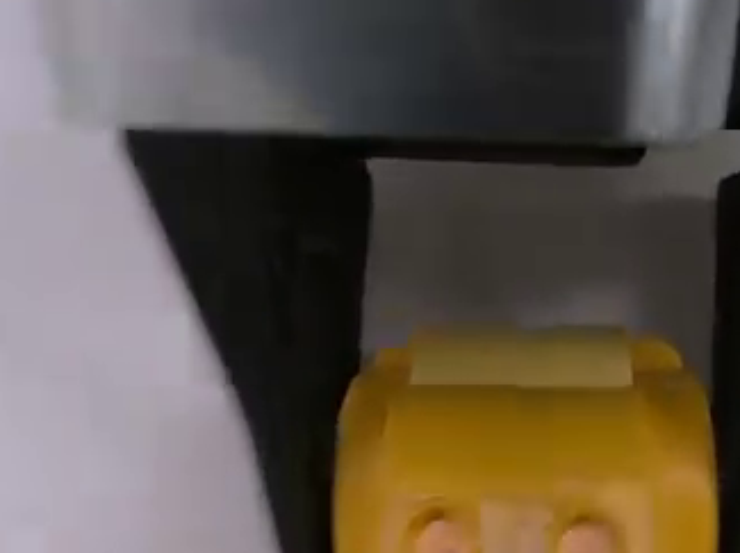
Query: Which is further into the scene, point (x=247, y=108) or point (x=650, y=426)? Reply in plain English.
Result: Point (x=650, y=426) lies farther out.
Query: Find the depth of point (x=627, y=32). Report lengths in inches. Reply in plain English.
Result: About 2.7 inches.
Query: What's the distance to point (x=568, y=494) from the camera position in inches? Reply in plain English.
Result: Approximately 4.5 inches.
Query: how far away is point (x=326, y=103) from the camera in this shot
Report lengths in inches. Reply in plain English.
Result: Around 3.1 inches.
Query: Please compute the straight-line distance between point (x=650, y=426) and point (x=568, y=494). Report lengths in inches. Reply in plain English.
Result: Looks like 0.6 inches.
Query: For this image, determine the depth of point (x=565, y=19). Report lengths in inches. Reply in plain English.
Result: Its depth is about 2.7 inches.
